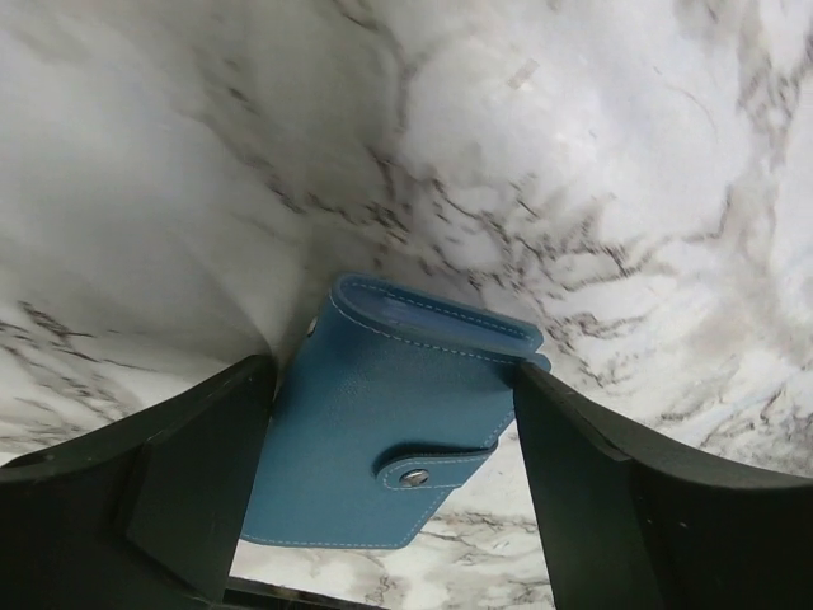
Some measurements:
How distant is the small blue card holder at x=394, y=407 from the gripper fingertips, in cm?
1.0 centimeters
